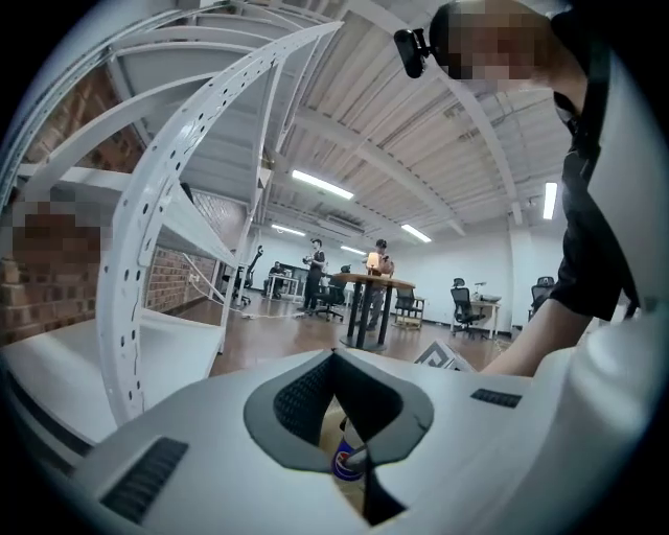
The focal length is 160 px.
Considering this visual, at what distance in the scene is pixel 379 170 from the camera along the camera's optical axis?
2741 millimetres

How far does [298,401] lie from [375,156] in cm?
292.2

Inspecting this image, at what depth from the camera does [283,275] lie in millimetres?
4538

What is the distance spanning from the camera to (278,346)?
48.85 inches

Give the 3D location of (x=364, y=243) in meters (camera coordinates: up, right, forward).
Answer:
(0.728, 0.982, 5.186)

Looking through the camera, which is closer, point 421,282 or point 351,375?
point 351,375

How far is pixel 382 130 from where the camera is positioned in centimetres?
193.4

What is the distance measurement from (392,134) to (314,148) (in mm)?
1353

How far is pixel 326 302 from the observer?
3.062 meters

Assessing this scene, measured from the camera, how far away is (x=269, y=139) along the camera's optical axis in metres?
0.816

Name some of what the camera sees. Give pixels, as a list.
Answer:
- bottle [340, 460]

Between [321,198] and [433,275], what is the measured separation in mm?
3965

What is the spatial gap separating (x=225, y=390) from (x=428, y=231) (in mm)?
5613

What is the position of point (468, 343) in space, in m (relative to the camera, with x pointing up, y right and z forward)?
(-1.298, 2.237, 2.018)

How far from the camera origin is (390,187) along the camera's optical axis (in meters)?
3.165

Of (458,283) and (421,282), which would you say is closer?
(458,283)

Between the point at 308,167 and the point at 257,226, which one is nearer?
the point at 308,167

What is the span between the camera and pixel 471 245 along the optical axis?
3.745 m
